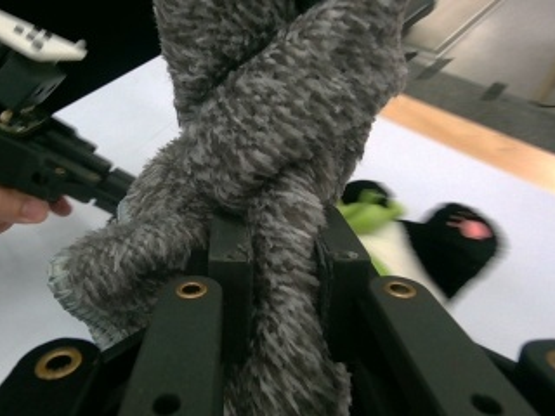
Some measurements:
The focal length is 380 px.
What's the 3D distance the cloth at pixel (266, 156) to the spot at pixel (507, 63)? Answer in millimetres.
Approximately 1911 millimetres.

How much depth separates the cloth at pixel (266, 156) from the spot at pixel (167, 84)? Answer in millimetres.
Approximately 418 millimetres.

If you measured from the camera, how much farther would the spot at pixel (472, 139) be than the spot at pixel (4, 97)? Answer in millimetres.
Approximately 229 millimetres.

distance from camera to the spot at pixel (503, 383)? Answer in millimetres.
Approximately 54 millimetres.

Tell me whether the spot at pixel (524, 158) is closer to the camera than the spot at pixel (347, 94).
No.

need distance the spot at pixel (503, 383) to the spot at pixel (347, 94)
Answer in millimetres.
Approximately 60 millimetres.

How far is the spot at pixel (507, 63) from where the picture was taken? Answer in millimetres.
Approximately 1640 millimetres.

